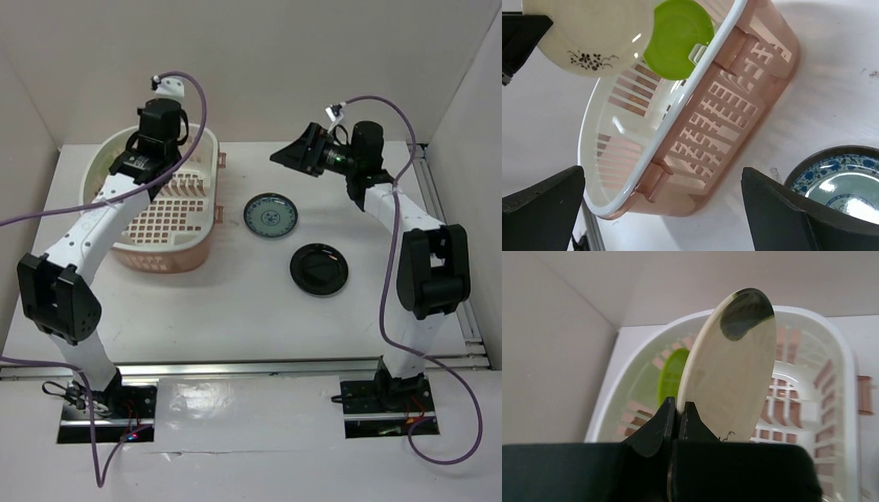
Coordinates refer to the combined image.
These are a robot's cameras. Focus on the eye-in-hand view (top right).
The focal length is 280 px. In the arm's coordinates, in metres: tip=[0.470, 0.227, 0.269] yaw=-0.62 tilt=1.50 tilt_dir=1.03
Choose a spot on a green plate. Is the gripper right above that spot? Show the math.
Green plate: at (677, 38)
Where the gripper would land: (842, 243)
Error right in the picture ≈ -0.135 m
Error up in the picture ≈ 0.383 m
Picture right, in the arm's axes = (cos(yaw), sin(yaw)) = (cos(-0.62), sin(-0.62)) = (0.814, -0.581)
Picture up, in the arm's axes = (-sin(yaw), cos(yaw)) = (0.581, 0.814)
Move = error right × picture right + error up × picture up = -0.135 × (0.814, -0.581) + 0.383 × (0.581, 0.814) = (0.113, 0.390) m
New position = tip + move = (0.470, 0.227) + (0.113, 0.390) = (0.583, 0.617) m
Distance to move = √(0.113² + 0.390²) = 0.406 m
Lined up (within 0.02 m)? 0.406 ≥ 0.02, so no
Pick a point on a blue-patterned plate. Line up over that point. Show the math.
Blue-patterned plate: at (844, 185)
Where the gripper would land: (842, 243)
Error right in the picture ≈ 0.024 m
Error up in the picture ≈ 0.058 m
Picture right, in the arm's axes = (cos(yaw), sin(yaw)) = (cos(-0.62), sin(-0.62)) = (0.814, -0.581)
Picture up, in the arm's axes = (-sin(yaw), cos(yaw)) = (0.581, 0.814)
Move = error right × picture right + error up × picture up = 0.024 × (0.814, -0.581) + 0.058 × (0.581, 0.814) = (0.053, 0.033) m
New position = tip + move = (0.470, 0.227) + (0.053, 0.033) = (0.523, 0.260) m
Distance to move = √(0.053² + 0.033²) = 0.062 m
Lined up before moving (within 0.02 m)? 0.062 ≥ 0.02, so no
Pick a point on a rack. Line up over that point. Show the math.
Rack: at (722, 111)
Where the gripper would land: (842, 243)
Error right in the picture ≈ -0.060 m
Error up in the picture ≈ 0.161 m
Picture right, in the arm's axes = (cos(yaw), sin(yaw)) = (cos(-0.62), sin(-0.62)) = (0.814, -0.581)
Picture up, in the arm's axes = (-sin(yaw), cos(yaw)) = (0.581, 0.814)
Move = error right × picture right + error up × picture up = -0.060 × (0.814, -0.581) + 0.161 × (0.581, 0.814) = (0.045, 0.166) m
New position = tip + move = (0.470, 0.227) + (0.045, 0.166) = (0.515, 0.393) m
Distance to move = √(0.045² + 0.166²) = 0.172 m
Lined up before moving (within 0.02 m)? 0.172 ≥ 0.02, so no
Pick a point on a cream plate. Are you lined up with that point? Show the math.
Cream plate: at (586, 24)
Where the gripper would land: (842, 243)
Error right in the picture ≈ -0.118 m
Error up in the picture ≈ 0.239 m
Picture right, in the arm's axes = (cos(yaw), sin(yaw)) = (cos(-0.62), sin(-0.62)) = (0.814, -0.581)
Picture up, in the arm's axes = (-sin(yaw), cos(yaw)) = (0.581, 0.814)
Move = error right × picture right + error up × picture up = -0.118 × (0.814, -0.581) + 0.239 × (0.581, 0.814) = (0.043, 0.263) m
New position = tip + move = (0.470, 0.227) + (0.043, 0.263) = (0.513, 0.490) m
Distance to move = √(0.043² + 0.263²) = 0.266 m
Lined up (within 0.02 m)? 0.266 ≥ 0.02, so no
